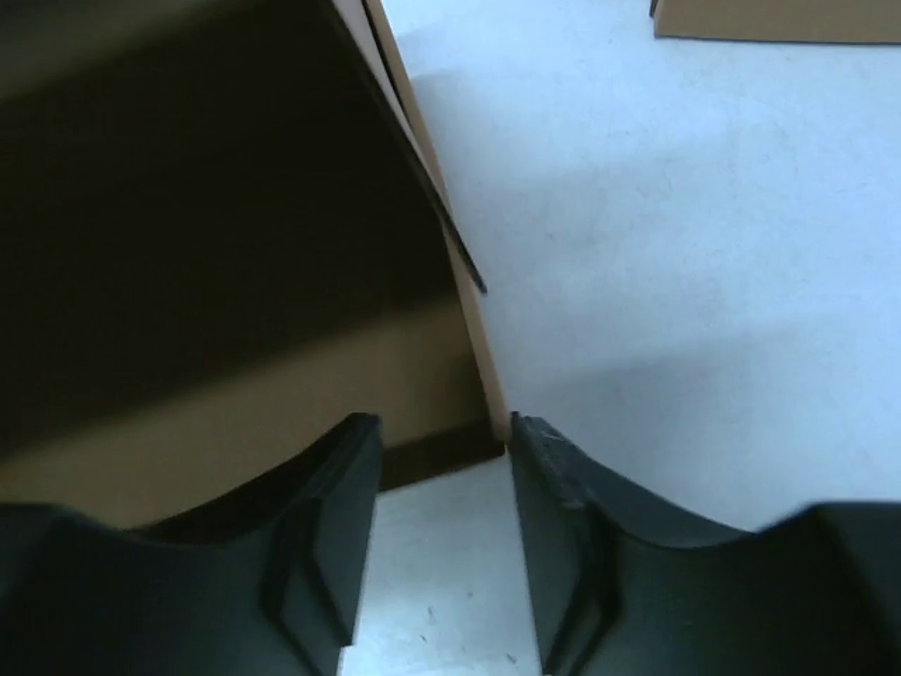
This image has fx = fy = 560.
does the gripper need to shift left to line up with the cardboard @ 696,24 no
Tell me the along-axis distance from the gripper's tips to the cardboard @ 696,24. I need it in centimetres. The axial distance from the jaws to the cardboard @ 696,24 is 17.3 centimeters.
